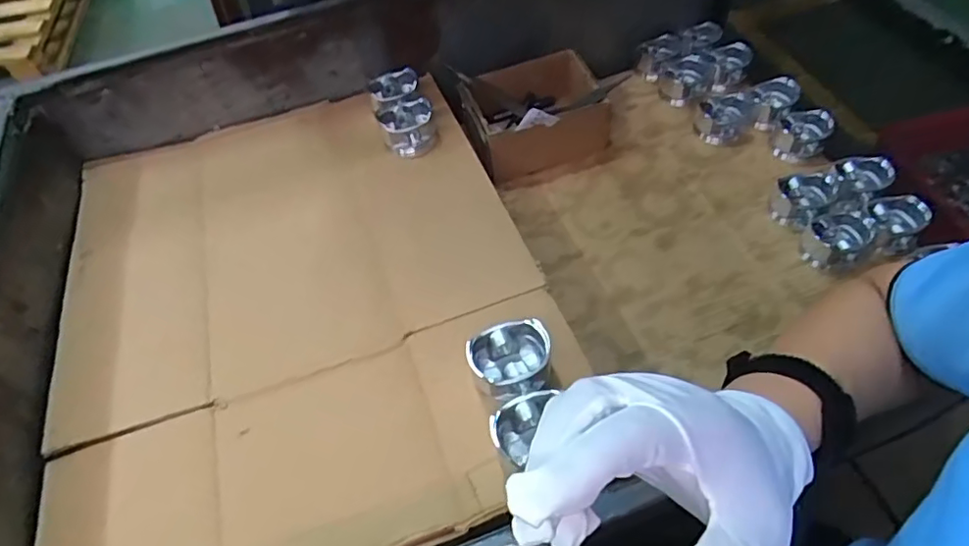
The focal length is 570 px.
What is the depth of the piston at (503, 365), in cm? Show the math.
Endpoints: (468, 365), (550, 337)
Physical size ~ 8.4 cm
Size in pixels = sqrt((550 - 468)**2 + (365 - 337)**2) = 87 px
Distance from the camera = focal length * physical size / size in pixels = 570 * 8.4 / 87 = 55.0 cm
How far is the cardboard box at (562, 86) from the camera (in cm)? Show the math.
Endpoints: (457, 77), (626, 77)
Physical size ~ 26.7 cm
Size in pixels = 626 - 457 = 169 px
Distance from the camera = focal length * physical size / size in pixels = 570 * 26.7 / 169 = 90.1 cm
